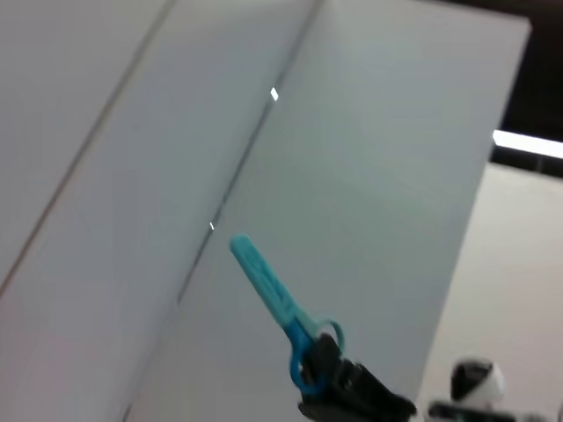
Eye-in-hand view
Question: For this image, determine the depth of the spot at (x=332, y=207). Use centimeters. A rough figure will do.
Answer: 90

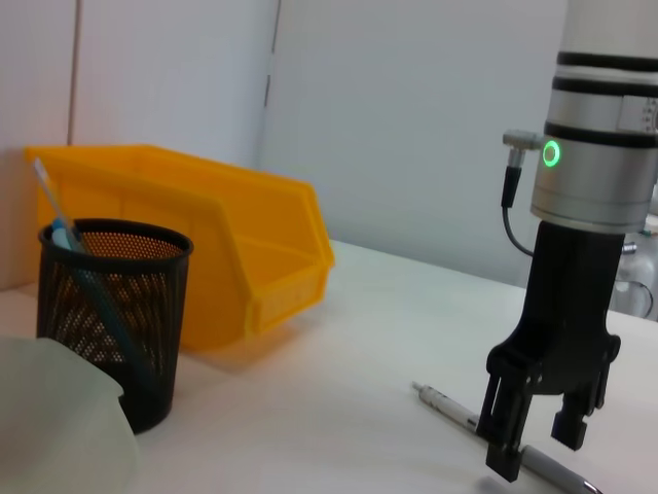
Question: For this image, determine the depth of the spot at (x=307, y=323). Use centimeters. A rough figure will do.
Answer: 56

